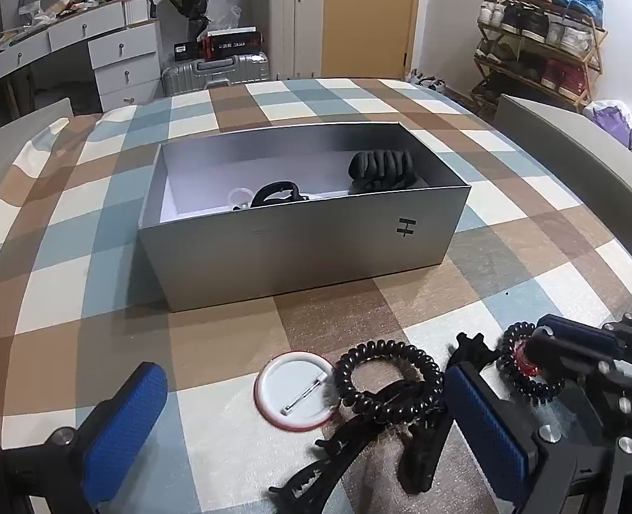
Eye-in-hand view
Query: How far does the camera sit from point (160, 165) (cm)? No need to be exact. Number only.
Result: 19
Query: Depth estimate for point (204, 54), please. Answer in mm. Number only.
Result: 1163
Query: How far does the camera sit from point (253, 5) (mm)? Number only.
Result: 1419
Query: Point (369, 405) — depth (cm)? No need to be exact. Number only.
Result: 13
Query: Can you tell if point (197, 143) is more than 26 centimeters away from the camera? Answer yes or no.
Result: no
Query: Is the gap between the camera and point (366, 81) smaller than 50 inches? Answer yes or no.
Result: yes
